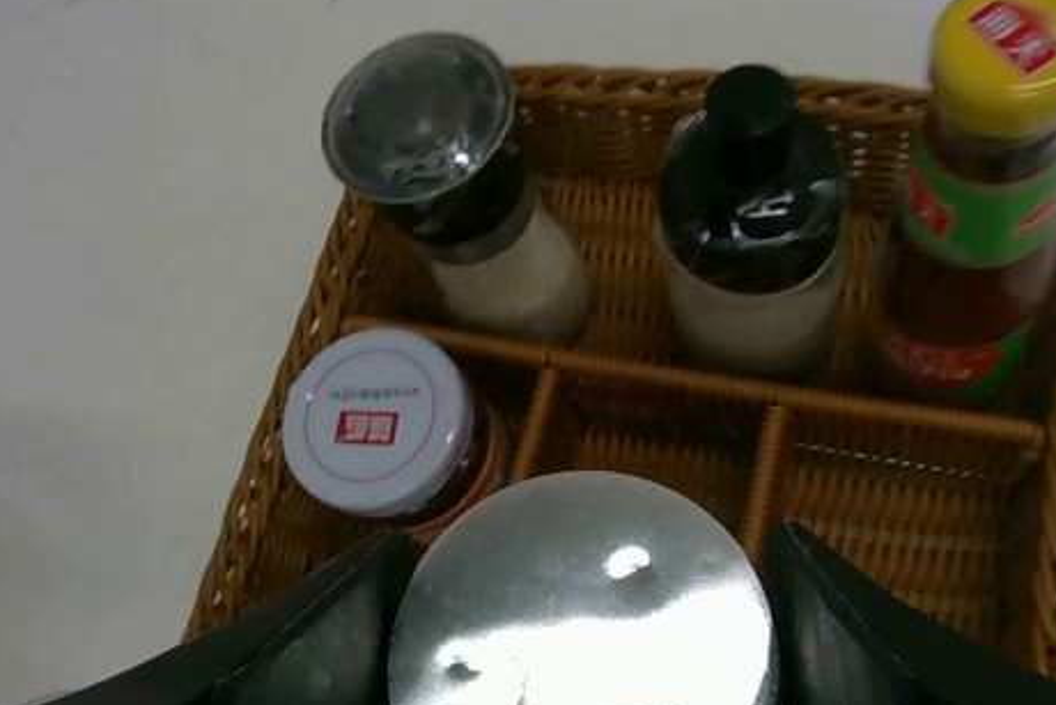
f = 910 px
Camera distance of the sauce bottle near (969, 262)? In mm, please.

About 233 millimeters

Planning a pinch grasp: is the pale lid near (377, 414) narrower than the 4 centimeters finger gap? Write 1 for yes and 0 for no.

0

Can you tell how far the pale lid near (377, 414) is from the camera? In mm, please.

About 286 millimeters

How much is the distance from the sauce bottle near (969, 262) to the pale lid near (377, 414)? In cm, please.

About 18.0 centimeters

